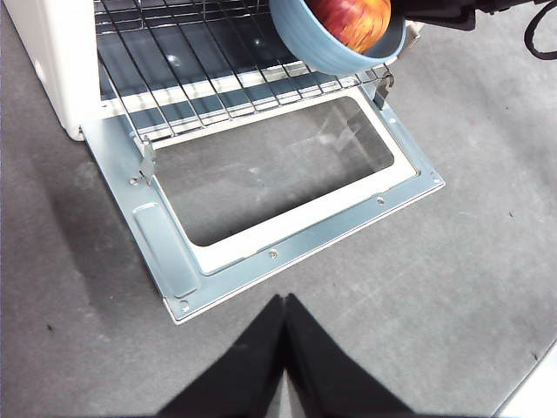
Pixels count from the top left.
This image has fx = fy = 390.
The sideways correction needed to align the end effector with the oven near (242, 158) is 1.7 inches left.
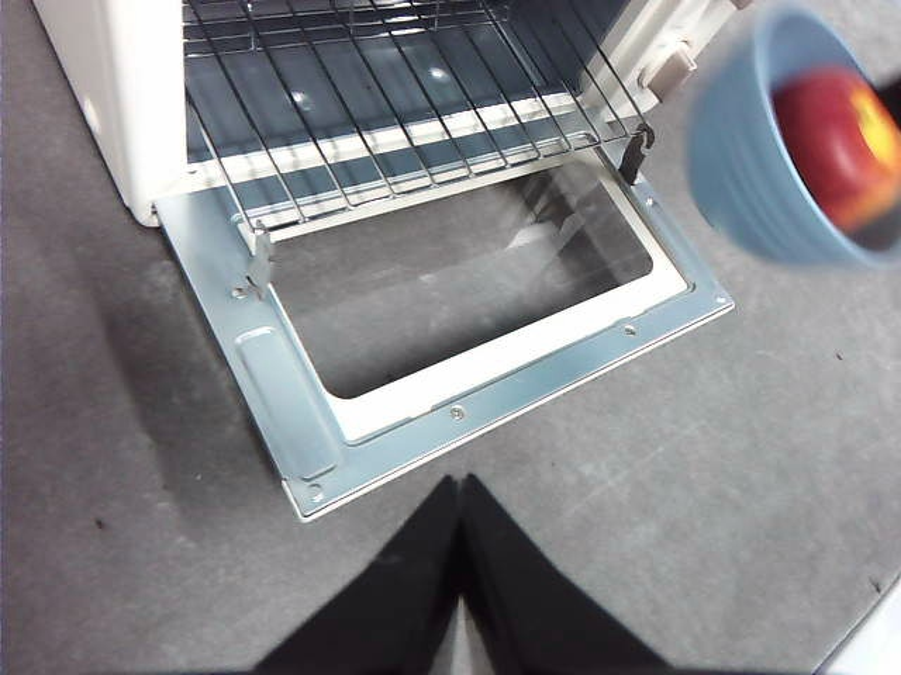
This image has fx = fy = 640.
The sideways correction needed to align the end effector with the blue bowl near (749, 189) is 4.8 inches right.
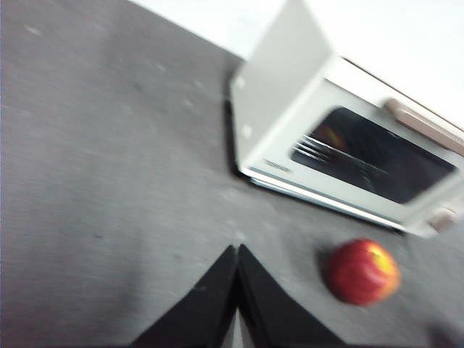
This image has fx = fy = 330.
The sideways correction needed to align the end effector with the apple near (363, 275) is 5.4 inches right.
